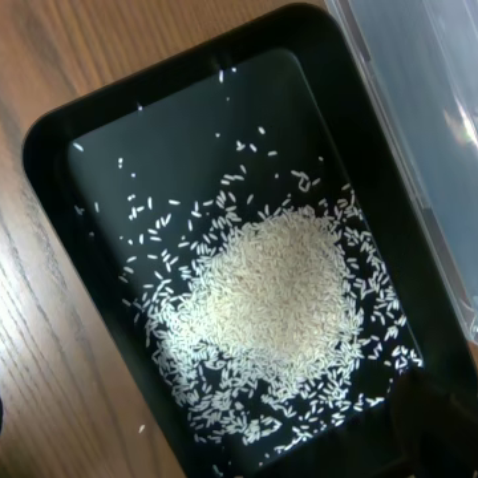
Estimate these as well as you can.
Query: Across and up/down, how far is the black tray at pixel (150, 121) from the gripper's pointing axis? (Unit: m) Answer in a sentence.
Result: The alignment correction needed for the black tray at pixel (150, 121) in the gripper frame is 0.025 m left and 0.022 m up.
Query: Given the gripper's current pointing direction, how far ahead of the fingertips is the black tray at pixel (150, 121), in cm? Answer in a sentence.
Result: Projected onto the approach axis, the distance from the fingertips to the black tray at pixel (150, 121) comes to 19.1 cm.
